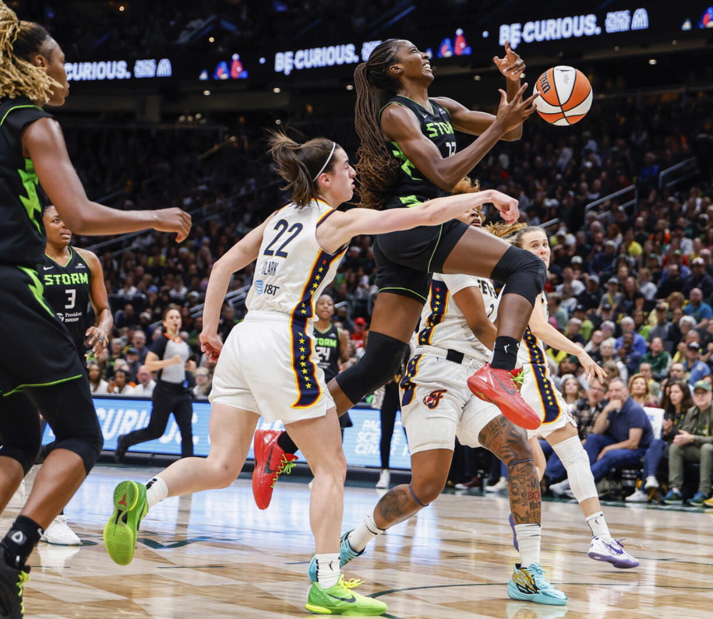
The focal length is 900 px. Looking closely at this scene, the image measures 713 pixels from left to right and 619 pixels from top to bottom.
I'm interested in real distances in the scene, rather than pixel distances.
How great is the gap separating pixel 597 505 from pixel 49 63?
3.94m

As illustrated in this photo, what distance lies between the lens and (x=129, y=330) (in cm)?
1877

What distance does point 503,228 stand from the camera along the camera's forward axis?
17.9 feet

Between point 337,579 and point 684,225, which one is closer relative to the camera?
point 337,579

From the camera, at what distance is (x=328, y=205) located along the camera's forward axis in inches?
163

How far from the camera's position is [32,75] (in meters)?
3.21

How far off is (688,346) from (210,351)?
29.0 ft

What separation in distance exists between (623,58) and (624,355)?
42.0ft

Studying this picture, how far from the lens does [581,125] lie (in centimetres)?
2286

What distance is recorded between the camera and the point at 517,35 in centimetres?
2152

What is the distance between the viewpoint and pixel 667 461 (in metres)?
10.5

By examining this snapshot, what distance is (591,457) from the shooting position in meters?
10.5

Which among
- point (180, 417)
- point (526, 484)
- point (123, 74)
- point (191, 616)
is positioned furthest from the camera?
point (123, 74)

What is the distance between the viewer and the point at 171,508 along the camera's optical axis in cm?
773

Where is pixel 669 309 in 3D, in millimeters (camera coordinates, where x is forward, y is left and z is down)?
(13742, -4782, -4)

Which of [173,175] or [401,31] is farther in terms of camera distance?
[173,175]

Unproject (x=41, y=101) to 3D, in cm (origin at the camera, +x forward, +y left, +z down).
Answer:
(327, 115, -76)

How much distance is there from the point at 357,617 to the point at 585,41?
19102 mm

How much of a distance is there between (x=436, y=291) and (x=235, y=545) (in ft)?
6.73

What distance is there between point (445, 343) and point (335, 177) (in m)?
1.19

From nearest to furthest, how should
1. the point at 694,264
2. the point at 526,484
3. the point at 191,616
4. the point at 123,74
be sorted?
1. the point at 191,616
2. the point at 526,484
3. the point at 694,264
4. the point at 123,74

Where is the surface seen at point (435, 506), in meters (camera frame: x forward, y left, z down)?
(8.95, -0.79, 1.96)

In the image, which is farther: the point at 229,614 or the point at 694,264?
the point at 694,264
